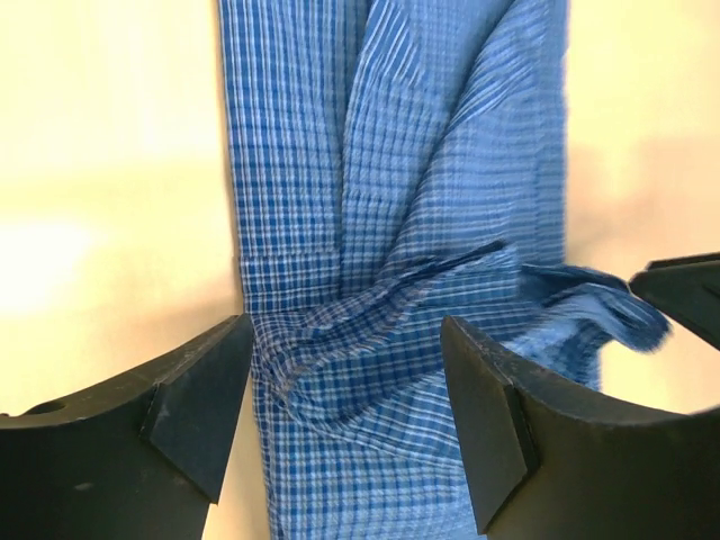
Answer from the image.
Q: Looking at this photo, what's the depth of point column 55, row 217?
A: about 18.9 cm
Q: Point column 201, row 96 closer than point column 596, row 222?
A: yes
Q: Give me the depth of point column 653, row 33.
A: about 39.1 cm
Q: In this picture, how far from the camera is point column 87, row 294?
A: about 19.9 cm
Q: delta depth point column 433, row 288 vs point column 56, row 126?
A: about 5.5 cm
